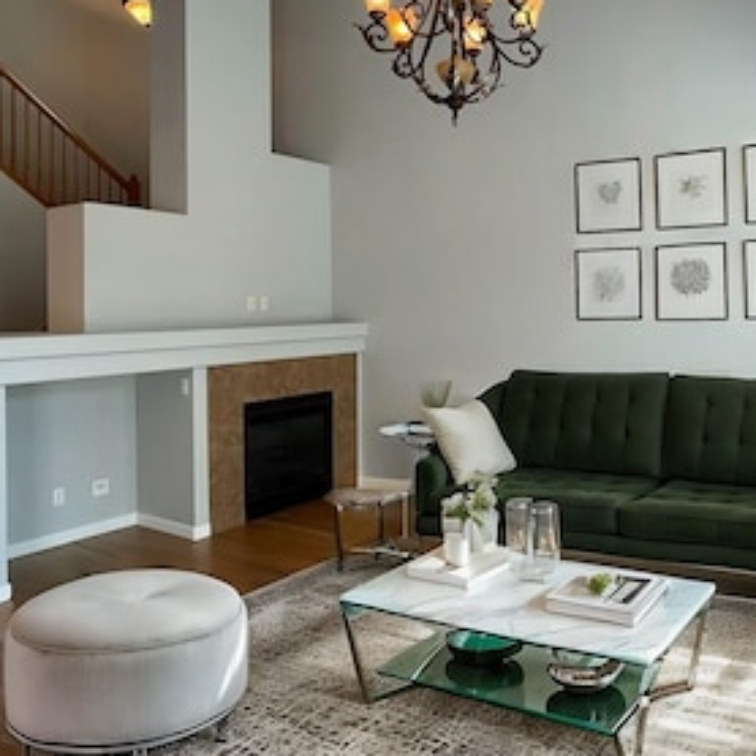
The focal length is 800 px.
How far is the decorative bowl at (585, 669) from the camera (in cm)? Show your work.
Endpoints: (546, 665), (620, 677)
Real size ≈ 24.1 cm
Apparent size = √((620 − 546)² + (677 − 665)²) = 75 px
Depth = focal length × real size / apparent size = 800 × 24.1 / 75 = 257.1 cm
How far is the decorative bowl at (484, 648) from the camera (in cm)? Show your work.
Endpoints: (445, 638), (522, 648)
Real size ≈ 27.6 cm
Apparent size = √((522 − 445)² + (648 − 638)²) = 78 px
Depth = focal length × real size / apparent size = 800 × 27.6 / 78 = 283.1 cm
